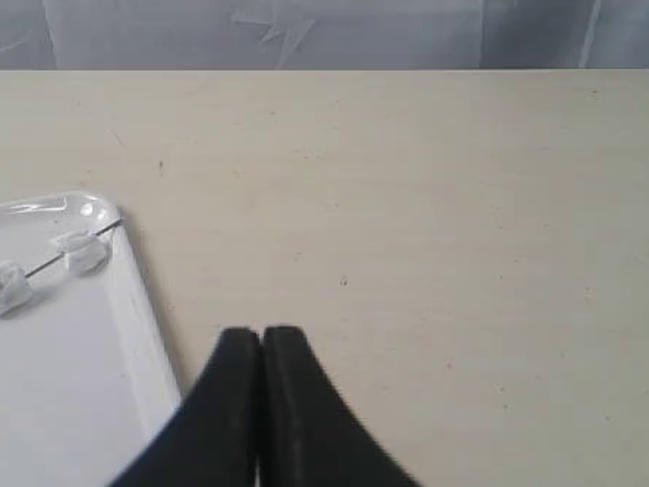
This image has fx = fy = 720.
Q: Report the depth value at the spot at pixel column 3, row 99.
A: 614mm
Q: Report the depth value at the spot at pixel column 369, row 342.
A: 392mm
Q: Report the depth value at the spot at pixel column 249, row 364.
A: 102mm
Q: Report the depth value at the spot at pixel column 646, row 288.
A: 439mm
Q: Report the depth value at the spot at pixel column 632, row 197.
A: 517mm
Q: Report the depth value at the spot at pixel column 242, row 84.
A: 653mm
